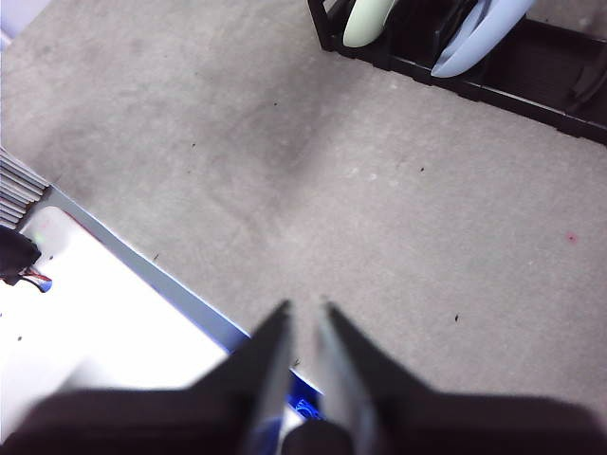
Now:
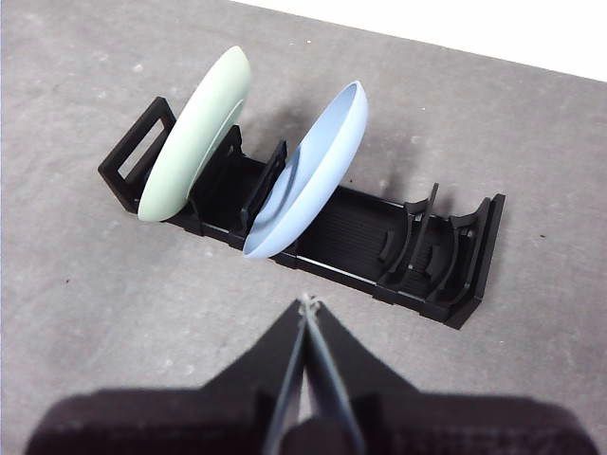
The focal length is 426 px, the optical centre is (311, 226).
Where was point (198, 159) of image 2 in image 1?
out of view
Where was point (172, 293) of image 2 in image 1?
[359, 117]
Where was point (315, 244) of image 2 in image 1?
[503, 77]
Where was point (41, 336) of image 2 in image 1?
[256, 143]
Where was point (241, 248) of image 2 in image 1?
[425, 79]
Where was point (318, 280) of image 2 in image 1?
[499, 111]
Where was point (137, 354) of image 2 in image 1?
[329, 161]
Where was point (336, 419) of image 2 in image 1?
on the gripper
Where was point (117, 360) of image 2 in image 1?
[314, 165]
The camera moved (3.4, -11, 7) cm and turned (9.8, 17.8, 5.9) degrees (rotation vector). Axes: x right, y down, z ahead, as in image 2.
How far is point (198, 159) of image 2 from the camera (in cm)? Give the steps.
In image 1: out of view, so can't triangulate
Depth ≈ 37.4 cm
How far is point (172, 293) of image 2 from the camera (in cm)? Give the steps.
In image 1: (359, 117)
Lens distortion: small
Without the rotation = (359, 117) rotated by (-9.8, -17.8, -5.9) degrees = (218, 194)
Disparity in y = 194 - 293 = -99 px
Pixels from centre = 194 - 226 = -32 px
Depth = (focal length × move down - pixels from centre × move ahead) / disparity = (426 × (-11) - (-32) × 7) / (-99) = (-4686 - (-224)) / (-99) = -4462 / (-99) = 45.1 cm
